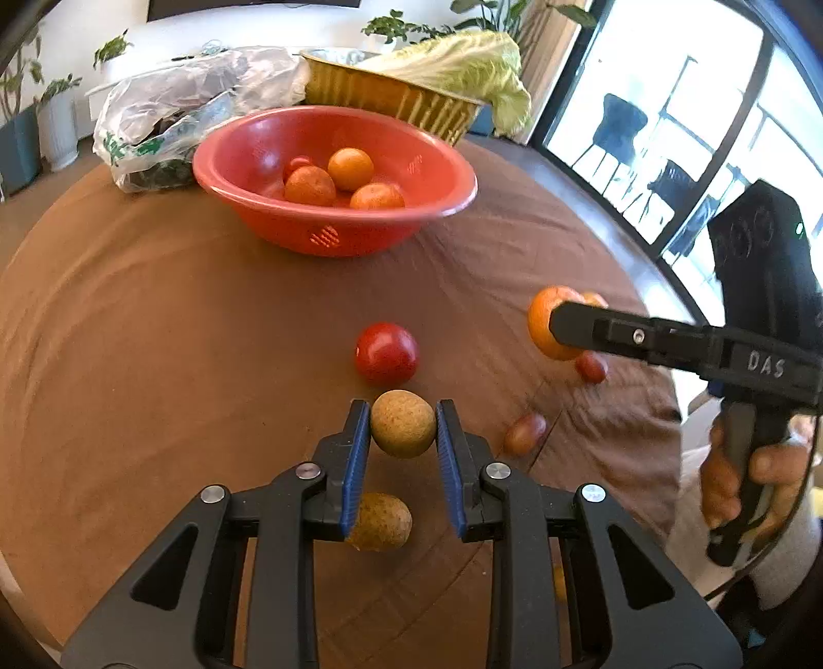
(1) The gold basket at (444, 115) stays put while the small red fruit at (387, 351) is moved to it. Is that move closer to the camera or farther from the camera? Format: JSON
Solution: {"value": "farther"}
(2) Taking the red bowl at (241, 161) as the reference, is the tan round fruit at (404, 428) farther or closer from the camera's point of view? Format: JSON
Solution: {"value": "closer"}
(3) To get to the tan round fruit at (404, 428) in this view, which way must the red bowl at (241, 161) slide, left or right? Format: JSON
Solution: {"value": "right"}
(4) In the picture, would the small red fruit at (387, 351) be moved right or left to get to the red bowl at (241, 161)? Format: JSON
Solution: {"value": "left"}
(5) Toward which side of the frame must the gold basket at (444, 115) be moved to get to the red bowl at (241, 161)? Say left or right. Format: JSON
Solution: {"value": "left"}
